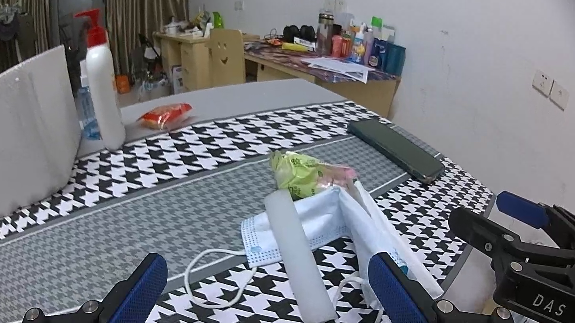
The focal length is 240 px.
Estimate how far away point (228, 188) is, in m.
0.248
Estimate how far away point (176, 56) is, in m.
2.152
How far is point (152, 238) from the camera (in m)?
0.191
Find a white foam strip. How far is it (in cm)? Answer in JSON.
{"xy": [299, 260], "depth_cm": 16.9}
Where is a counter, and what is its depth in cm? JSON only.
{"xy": [67, 248], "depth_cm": 16.4}
